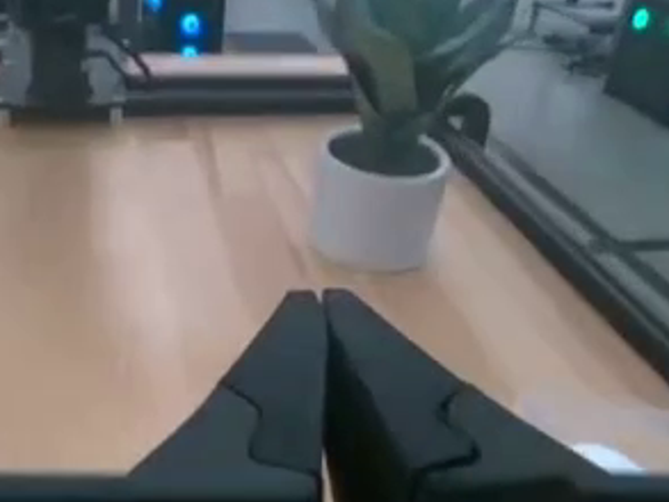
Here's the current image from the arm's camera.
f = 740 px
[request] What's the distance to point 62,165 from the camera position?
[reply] 605 mm
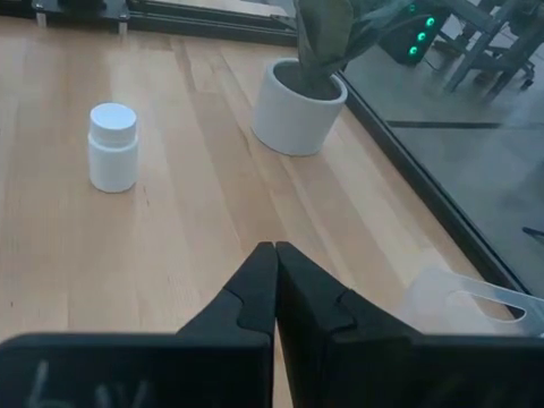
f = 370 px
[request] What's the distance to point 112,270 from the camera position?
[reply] 266 mm
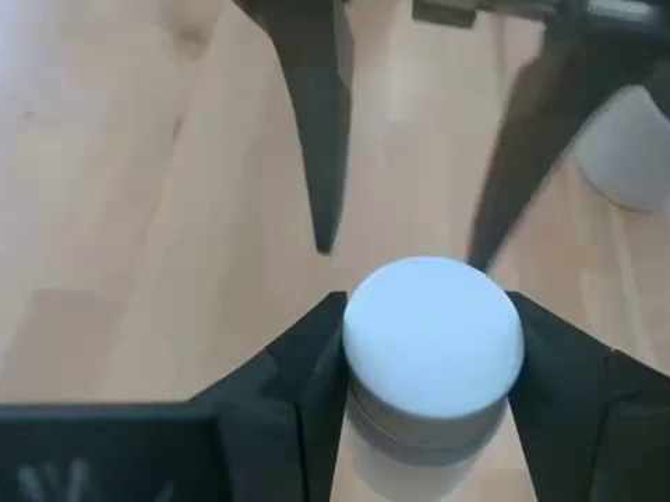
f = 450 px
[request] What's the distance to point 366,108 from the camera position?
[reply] 342 mm
